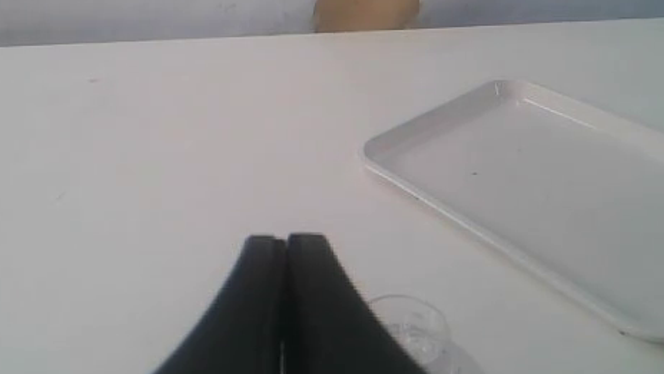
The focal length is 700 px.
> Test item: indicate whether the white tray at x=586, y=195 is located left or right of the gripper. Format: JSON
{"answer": "right"}
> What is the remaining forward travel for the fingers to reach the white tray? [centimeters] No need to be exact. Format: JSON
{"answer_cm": 30}
